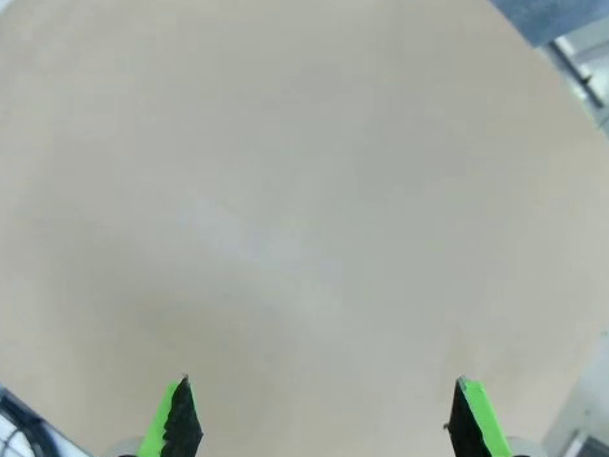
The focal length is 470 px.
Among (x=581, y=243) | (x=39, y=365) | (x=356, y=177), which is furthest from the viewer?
(x=581, y=243)

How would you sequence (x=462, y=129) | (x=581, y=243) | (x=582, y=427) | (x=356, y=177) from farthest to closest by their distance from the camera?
(x=582, y=427) > (x=581, y=243) > (x=462, y=129) > (x=356, y=177)

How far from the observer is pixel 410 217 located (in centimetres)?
41.1

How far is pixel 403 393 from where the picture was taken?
0.400m

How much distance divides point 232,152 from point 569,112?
1.292ft

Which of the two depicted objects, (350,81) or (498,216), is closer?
(350,81)

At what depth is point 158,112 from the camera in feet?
1.159

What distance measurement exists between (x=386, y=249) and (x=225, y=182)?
0.149 meters

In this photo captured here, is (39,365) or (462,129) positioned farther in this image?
(462,129)

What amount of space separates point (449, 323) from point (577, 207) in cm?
22.0

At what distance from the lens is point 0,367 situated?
1.005ft

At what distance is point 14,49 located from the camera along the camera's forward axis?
1.049ft

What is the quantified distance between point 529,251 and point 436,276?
121mm

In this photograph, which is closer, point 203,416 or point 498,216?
point 203,416

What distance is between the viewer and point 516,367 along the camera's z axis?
1.444 feet

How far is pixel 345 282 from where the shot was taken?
1.279 feet

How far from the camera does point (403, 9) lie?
0.422 m

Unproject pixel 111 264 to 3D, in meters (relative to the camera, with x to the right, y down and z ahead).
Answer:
(-0.148, 0.026, 0.338)

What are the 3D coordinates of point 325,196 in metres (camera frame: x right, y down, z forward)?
(0.018, -0.026, 0.389)

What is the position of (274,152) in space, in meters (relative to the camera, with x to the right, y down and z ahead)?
(-0.025, -0.061, 0.378)

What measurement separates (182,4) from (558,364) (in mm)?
528

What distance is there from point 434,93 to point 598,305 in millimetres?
324

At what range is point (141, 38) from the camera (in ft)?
1.151
